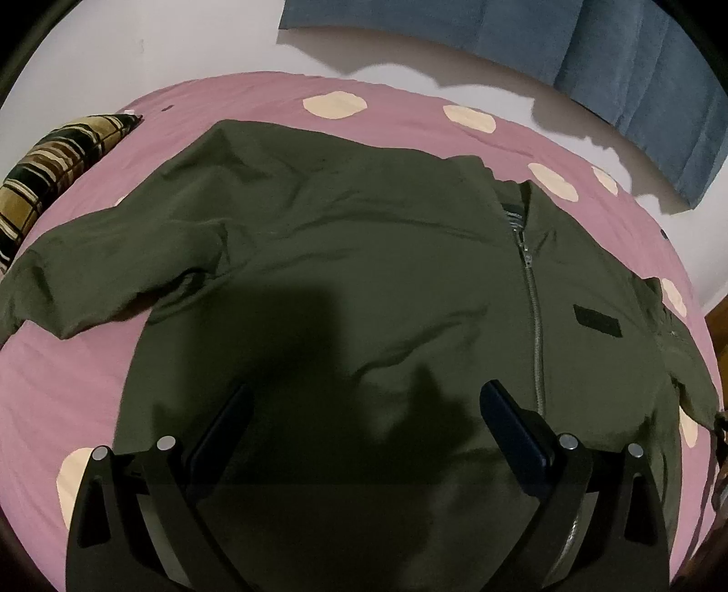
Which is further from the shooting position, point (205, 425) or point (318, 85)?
point (318, 85)

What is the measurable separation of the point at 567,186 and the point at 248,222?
0.49 metres

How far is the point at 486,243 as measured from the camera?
0.23 metres

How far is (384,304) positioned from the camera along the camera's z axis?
17.6cm

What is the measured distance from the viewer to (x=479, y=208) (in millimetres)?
250

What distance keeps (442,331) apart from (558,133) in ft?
2.77

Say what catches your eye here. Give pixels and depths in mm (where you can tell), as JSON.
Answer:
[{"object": "small olive-green zip jacket", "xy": [355, 283], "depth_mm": 181}, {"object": "pink spotted bedspread", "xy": [59, 387]}, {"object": "plaid cushion", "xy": [49, 168]}]

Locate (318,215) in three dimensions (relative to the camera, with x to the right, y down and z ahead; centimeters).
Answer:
(-3.8, -7.1, 21.3)

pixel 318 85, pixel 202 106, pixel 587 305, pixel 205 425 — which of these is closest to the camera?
pixel 205 425

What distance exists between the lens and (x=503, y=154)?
36.8 cm

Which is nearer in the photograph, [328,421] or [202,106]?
[328,421]

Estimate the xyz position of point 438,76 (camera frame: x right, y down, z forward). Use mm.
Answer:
(190, -604, 536)

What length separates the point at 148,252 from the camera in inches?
5.24

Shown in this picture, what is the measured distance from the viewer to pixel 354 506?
0.11m

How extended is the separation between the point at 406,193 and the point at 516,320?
149 millimetres

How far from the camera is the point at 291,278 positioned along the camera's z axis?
0.569 ft

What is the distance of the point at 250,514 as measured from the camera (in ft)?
0.32

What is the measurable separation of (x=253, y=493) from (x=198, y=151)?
259mm
